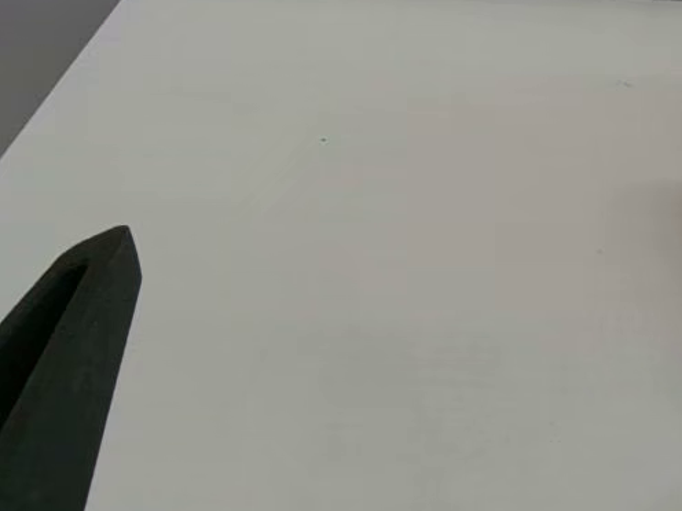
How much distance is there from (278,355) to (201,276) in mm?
66

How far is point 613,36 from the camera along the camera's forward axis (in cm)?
66.3

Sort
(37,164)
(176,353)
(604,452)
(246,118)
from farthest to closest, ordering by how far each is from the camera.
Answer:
(246,118) → (37,164) → (176,353) → (604,452)

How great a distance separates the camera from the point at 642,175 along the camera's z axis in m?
0.51

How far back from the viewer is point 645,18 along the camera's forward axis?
68.8cm

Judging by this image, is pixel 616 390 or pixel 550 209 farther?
pixel 550 209

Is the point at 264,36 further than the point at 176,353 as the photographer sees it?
Yes

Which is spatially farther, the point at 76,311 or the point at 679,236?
the point at 679,236

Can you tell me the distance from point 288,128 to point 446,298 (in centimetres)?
17.7

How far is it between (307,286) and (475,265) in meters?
0.09

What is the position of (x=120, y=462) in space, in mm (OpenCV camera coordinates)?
(-84, 80, 347)

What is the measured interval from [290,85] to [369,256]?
184 mm

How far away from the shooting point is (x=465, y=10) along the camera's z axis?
2.272 feet

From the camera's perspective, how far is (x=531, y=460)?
13.56 inches

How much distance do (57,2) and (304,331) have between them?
50.2 centimetres

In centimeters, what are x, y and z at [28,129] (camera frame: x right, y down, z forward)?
(-18.0, -7.3, 53.7)

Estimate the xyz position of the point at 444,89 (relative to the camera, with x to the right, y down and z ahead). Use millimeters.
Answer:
(70, -109, 589)

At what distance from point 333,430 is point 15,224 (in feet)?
0.69

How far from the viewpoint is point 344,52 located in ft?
2.05

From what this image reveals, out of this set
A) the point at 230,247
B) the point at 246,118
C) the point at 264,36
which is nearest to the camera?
the point at 230,247

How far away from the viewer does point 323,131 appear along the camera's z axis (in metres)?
0.54

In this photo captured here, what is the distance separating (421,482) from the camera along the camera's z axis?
337mm

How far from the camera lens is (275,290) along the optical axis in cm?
42.6
